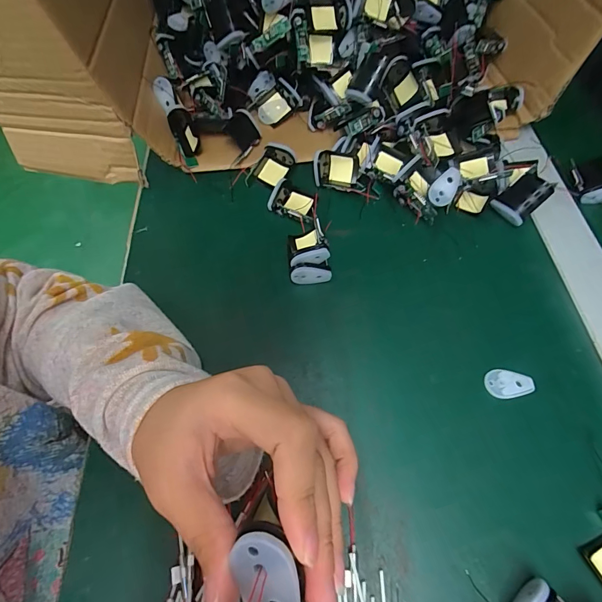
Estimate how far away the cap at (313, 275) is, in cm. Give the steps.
Opposite edges: (289, 275), (332, 275)
Physical size ~ 3.8 cm
Size in pixels = 332 - 289 = 43 px
Focal length ~ 370 px
Depth = focal length * physical size / size in pixels = 370 * 3.8 / 43 = 32.7 cm
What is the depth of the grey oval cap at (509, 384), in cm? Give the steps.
Opposite edges: (483, 384), (535, 384)
Physical size ~ 4.0 cm
Size in pixels = 535 - 483 = 52 px
Depth = focal length * physical size / size in pixels = 370 * 4.0 / 52 = 28.5 cm
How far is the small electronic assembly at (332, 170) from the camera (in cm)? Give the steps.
Opposite edges: (313, 170), (356, 170)
Physical size ~ 4.5 cm
Size in pixels = 356 - 313 = 43 px
Depth = focal length * physical size / size in pixels = 370 * 4.5 / 43 = 38.7 cm
